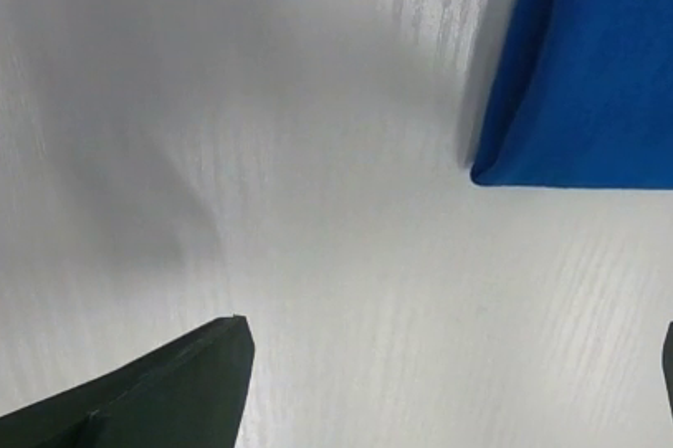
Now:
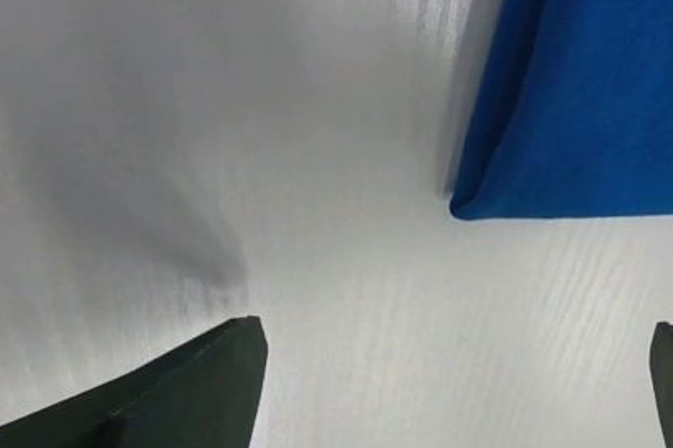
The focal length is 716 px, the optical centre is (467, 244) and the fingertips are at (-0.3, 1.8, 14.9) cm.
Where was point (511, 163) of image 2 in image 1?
[528, 130]
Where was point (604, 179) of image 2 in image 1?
[614, 151]
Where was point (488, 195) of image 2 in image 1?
[507, 162]
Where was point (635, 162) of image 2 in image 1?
[643, 135]
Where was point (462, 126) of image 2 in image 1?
[484, 91]
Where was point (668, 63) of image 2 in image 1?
out of view
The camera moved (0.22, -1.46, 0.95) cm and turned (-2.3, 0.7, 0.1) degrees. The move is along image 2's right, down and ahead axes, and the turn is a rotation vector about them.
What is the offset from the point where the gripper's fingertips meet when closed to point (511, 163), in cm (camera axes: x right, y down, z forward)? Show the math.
In image 1: (528, 130)
Lens distortion: small
Corrected for the turn = (528, 130) rotated by (2.3, -0.7, -0.1) degrees = (519, 100)
Parallax in y = 100 − 163 = -63 px
Pixels from centre = 100 − 244 = -144 px
Depth = (focal length × move down − pixels from centre × move ahead) / parallax = (716 × (-1.46) − (-144) × 0.95) / (-63) = (-1045.36 − (-136.8)) / (-63) = -908.56 / (-63) = 14.4 cm
Right of the camera = (x − centre x) × depth / focal length = (511 − 467) × 14.4 / 716 = 0.9 cm
Down from the camera = (y − centre y) × depth / focal length = (163 − 244) × 14.4 / 716 = -1.6 cm
Offset = (right, down, depth) − fingertips = (0.9, -1.6, 14.4) − (-0.3, 1.8, 14.9) = (1.2, -3.4, -0.5) cm
Is that point where the fingertips would close? no
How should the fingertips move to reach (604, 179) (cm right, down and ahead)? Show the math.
In image 1: (614, 151)
Lens distortion: small
Corrected for the turn = (614, 151) rotated by (2.3, -0.7, -0.1) degrees = (606, 122)
Parallax in y = 122 − 179 = -57 px
Pixels from centre = 122 − 244 = -122 px
Depth = (focal length × move down − pixels from centre × move ahead) / parallax = (716 × (-1.46) − (-122) × 0.95) / (-57) = (-1045.36 − (-115.9)) / (-57) = -929.46 / (-57) = 16.3 cm
Right of the camera = (x − centre x) × depth / focal length = (604 − 467) × 16.3 / 716 = 3.1 cm
Down from the camera = (y − centre y) × depth / focal length = (179 − 244) × 16.3 / 716 = -1.5 cm
Offset = (right, down, depth) − fingertips = (3.1, -1.5, 16.3) − (-0.3, 1.8, 14.9) = (3.4, -3.3, 1.4) cm
Is that point where the fingertips would close? no
